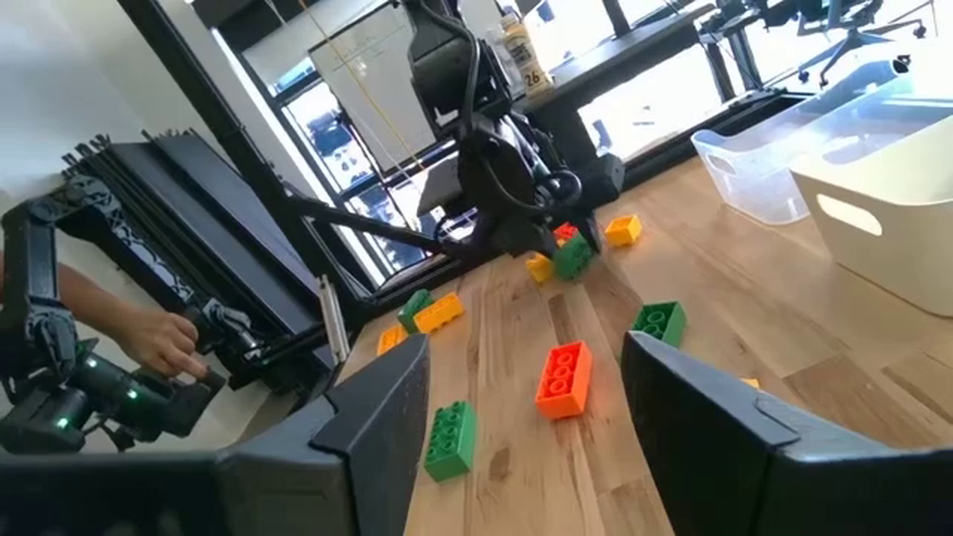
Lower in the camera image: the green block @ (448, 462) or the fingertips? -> The green block @ (448, 462)
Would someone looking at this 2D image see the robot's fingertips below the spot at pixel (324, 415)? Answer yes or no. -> No
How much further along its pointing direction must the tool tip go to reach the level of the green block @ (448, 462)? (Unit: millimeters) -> 200 mm
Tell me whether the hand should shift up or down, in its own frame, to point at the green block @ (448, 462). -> Down
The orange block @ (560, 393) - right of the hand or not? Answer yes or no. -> Yes
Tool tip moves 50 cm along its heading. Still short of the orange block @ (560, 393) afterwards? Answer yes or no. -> No
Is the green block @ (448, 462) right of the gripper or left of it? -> Left
